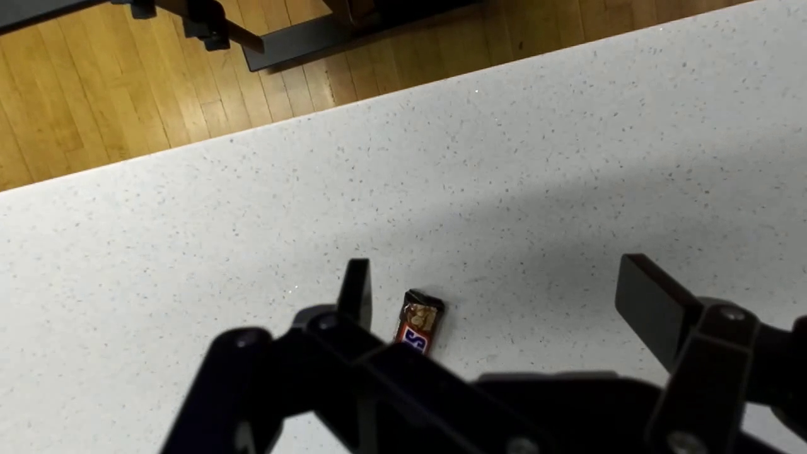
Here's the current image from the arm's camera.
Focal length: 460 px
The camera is 36 centimetres above the work surface.
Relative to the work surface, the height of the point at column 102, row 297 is 0 centimetres.
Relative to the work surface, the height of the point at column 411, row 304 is 2 centimetres.
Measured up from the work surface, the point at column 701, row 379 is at 28 centimetres.
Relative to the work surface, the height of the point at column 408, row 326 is 2 centimetres.
